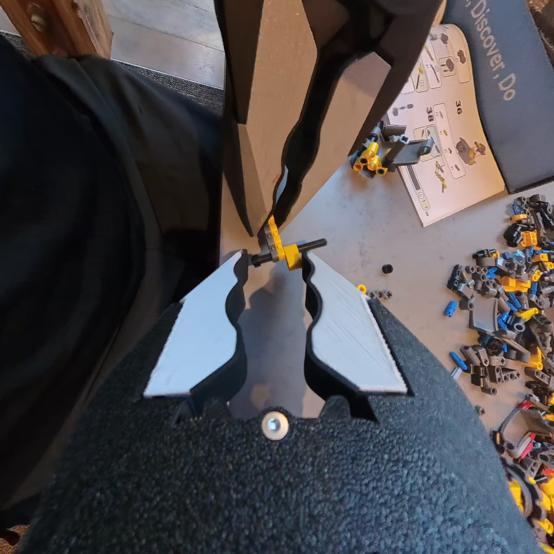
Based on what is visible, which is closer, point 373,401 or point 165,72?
point 373,401

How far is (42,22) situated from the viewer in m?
0.61

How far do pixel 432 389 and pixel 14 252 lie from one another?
17.9 cm

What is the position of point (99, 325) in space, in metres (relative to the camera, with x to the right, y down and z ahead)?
(-0.126, 0.035, 0.165)

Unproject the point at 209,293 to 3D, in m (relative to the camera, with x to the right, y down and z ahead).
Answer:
(-0.028, 0.007, 0.099)

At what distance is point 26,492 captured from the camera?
168mm

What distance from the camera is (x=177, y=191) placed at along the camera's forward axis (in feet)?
0.82

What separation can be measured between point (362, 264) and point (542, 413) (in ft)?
0.75

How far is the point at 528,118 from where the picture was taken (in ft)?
0.70

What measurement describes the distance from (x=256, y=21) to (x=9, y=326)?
170 millimetres

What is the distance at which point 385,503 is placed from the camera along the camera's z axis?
1.62 inches

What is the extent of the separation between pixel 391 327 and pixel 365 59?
0.11 metres

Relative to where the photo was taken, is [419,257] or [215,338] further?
[419,257]

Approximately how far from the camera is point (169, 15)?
878mm

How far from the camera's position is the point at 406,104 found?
20.2cm

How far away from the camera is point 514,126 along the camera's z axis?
222 mm

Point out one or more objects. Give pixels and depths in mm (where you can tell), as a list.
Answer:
- yellow connector [291,254]: 138 mm
- grey-yellow subassembly [386,153]
- beam [273,237]: 141 mm
- instruction booklet [443,144]: 221 mm

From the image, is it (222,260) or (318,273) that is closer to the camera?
(318,273)
